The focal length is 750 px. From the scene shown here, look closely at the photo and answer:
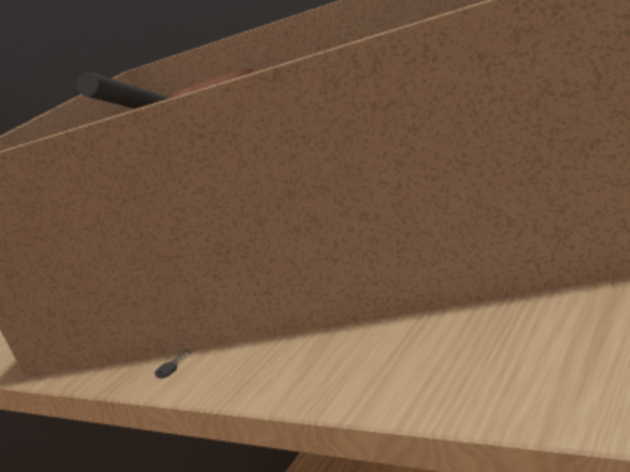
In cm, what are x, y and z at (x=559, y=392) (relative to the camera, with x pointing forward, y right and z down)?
(46.5, 14.8, 9.4)

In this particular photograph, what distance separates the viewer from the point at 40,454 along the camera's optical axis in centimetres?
115.0

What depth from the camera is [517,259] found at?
1.868 ft

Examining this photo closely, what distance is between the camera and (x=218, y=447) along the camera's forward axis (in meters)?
1.45

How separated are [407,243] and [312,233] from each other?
0.249ft

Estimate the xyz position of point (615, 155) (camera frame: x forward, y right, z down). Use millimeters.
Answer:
(518, 206, -55)

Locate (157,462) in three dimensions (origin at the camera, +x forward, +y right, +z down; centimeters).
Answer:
(133.0, -27.5, 39.3)

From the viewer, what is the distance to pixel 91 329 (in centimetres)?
70.2

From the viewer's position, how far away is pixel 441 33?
510 mm

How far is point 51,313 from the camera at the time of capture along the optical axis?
706 millimetres

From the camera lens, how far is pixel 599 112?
0.51m

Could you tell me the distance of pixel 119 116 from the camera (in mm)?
598

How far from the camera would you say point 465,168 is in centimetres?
54.8

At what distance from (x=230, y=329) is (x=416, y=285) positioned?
0.17m

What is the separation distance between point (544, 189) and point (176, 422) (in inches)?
13.27
